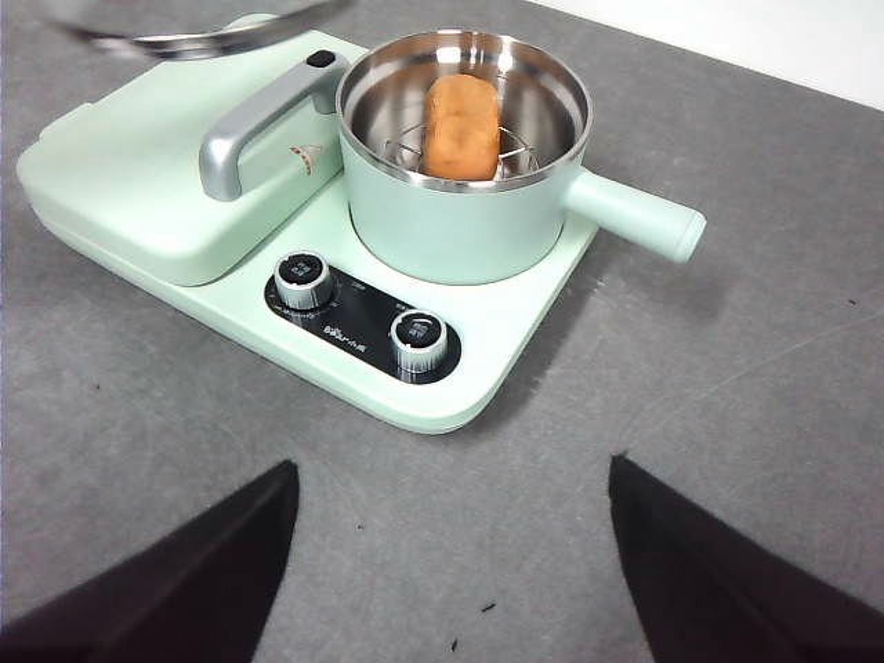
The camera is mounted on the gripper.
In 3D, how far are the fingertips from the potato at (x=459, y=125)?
291 mm
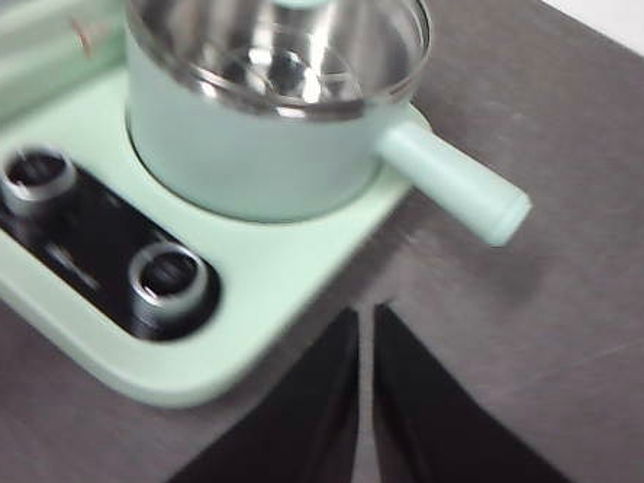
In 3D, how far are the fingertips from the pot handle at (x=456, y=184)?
207 mm
